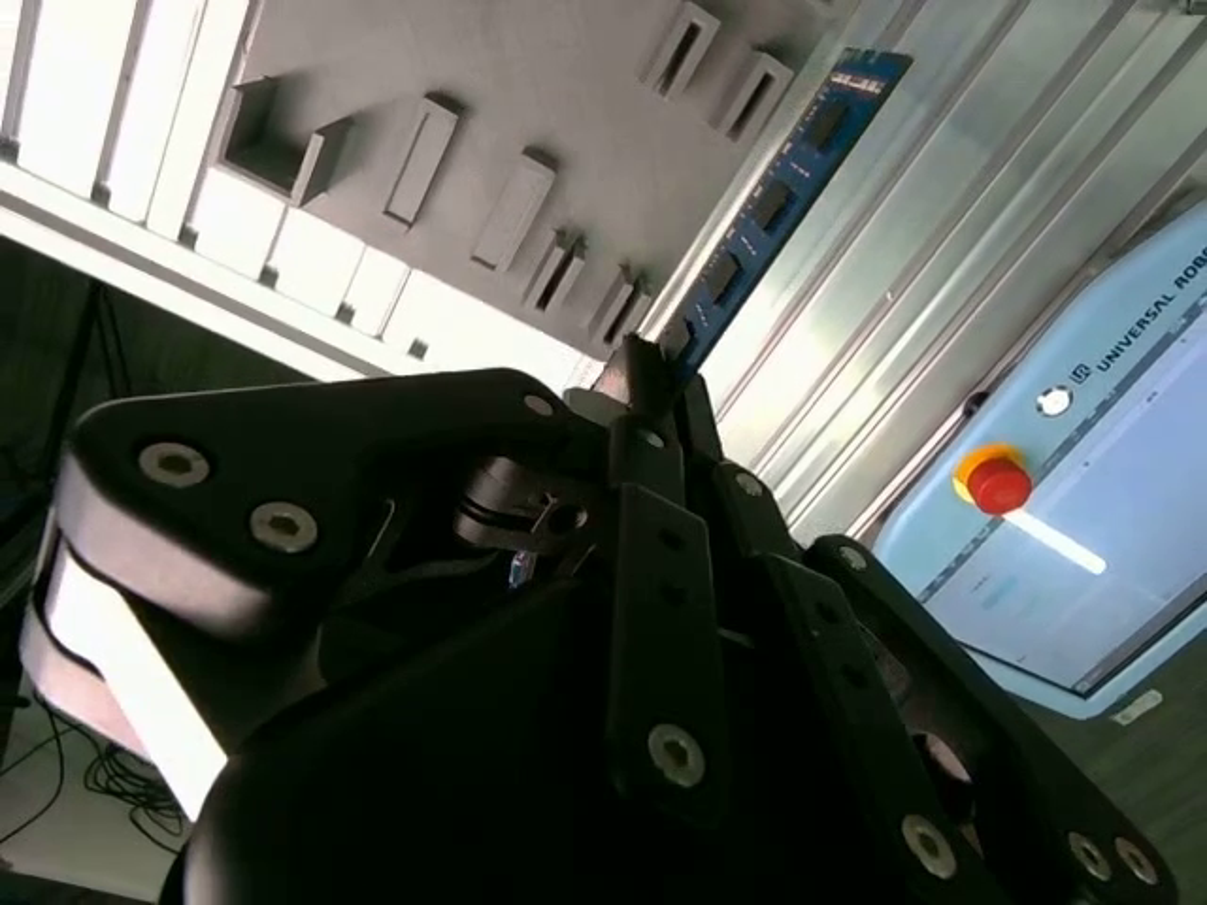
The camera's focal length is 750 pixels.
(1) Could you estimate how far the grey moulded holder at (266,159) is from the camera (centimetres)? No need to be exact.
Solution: 32 centimetres, roughly.
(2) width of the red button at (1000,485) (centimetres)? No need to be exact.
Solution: About 3 centimetres, judging by the image.
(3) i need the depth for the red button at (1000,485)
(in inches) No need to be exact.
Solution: It's about 15 inches away.
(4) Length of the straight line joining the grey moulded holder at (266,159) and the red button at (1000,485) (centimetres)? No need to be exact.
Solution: About 38 centimetres.
